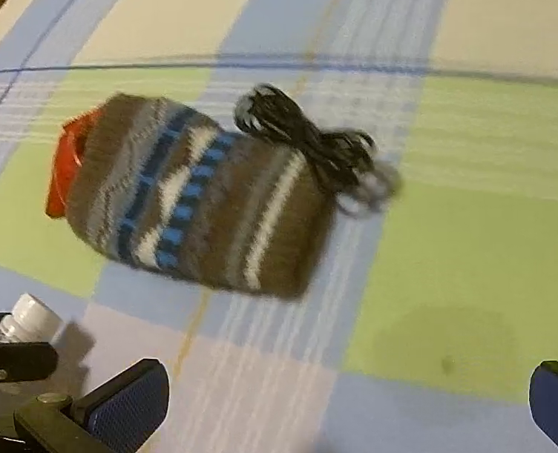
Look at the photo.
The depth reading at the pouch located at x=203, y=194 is 26.9 cm.
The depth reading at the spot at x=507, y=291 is 22.2 cm.
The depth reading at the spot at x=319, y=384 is 22.9 cm.
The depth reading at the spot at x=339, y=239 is 26.3 cm.
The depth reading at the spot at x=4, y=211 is 36.3 cm.
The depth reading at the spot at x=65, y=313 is 29.6 cm.
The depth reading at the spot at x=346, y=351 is 23.3 cm.
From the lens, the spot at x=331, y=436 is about 21.5 cm away.
